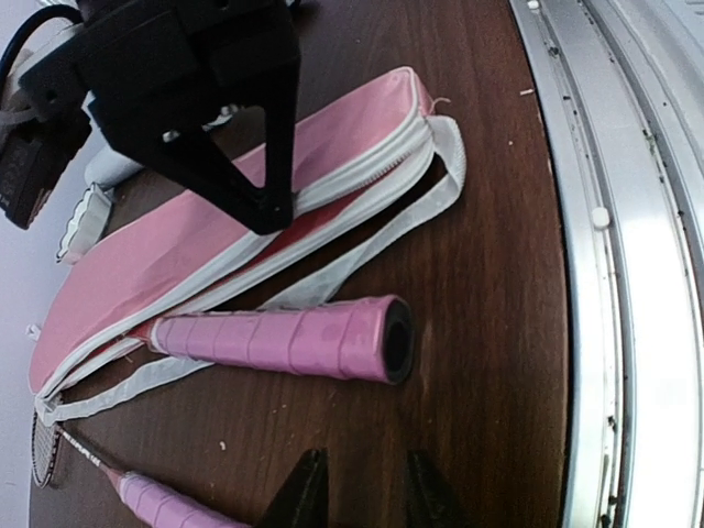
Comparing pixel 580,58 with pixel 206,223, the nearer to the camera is pixel 580,58.
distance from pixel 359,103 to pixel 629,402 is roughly 16.6 centimeters
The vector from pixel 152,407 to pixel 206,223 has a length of 13.2 centimeters.
